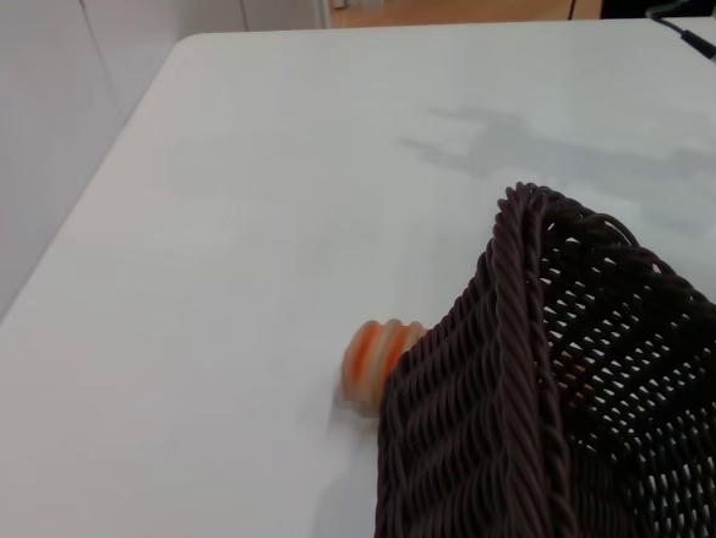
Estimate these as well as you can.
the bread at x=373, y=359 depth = 46.7 centimetres.
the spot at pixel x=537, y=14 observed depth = 209.7 centimetres.
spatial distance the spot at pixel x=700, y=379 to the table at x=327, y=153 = 41.1 centimetres.
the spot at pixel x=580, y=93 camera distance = 74.2 centimetres.
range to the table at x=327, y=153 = 71.3 centimetres.
